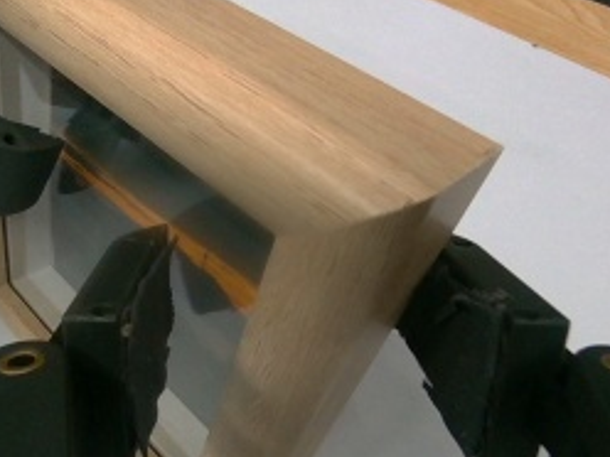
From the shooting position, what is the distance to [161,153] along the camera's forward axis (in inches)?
3.70

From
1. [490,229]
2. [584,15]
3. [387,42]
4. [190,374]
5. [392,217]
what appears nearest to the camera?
[392,217]

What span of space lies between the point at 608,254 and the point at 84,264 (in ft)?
0.613

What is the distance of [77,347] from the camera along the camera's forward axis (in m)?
0.066

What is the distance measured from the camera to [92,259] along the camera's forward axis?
0.141 metres

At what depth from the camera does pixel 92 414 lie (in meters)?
0.068

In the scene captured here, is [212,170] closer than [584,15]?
Yes

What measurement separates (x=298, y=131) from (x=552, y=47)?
1.016ft

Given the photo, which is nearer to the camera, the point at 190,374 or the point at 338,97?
the point at 338,97

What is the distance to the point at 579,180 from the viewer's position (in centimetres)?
23.5

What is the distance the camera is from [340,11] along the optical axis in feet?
0.988

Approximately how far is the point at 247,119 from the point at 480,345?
4.4 centimetres

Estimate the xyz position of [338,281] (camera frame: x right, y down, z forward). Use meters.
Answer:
(0.004, 0.006, 0.063)

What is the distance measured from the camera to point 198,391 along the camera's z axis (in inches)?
4.69

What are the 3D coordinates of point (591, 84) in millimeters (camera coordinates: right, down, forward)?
(134, -68, 273)

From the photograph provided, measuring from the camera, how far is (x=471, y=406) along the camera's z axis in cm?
7.9

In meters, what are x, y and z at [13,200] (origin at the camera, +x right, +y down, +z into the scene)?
(-0.056, -0.006, 0.096)

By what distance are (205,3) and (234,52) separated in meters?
0.018

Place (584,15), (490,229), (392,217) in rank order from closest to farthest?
(392,217), (490,229), (584,15)

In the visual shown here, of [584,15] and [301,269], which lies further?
[584,15]

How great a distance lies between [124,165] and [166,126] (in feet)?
0.127

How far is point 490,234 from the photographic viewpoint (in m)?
0.214
